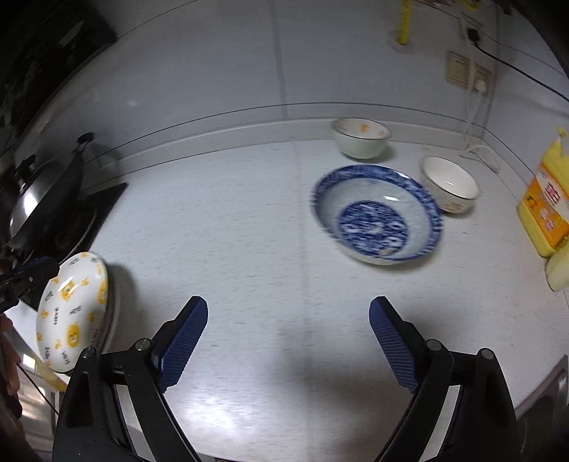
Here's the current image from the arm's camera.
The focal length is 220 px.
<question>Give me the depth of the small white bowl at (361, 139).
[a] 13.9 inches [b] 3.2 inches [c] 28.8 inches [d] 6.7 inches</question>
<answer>a</answer>
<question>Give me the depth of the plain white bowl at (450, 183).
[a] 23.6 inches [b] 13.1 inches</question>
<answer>b</answer>
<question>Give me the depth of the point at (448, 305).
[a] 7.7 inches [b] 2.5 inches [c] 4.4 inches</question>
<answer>a</answer>
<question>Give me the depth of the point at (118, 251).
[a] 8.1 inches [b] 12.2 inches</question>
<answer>b</answer>
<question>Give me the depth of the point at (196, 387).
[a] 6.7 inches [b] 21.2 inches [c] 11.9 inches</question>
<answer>a</answer>
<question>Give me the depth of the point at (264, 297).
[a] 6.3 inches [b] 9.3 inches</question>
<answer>b</answer>
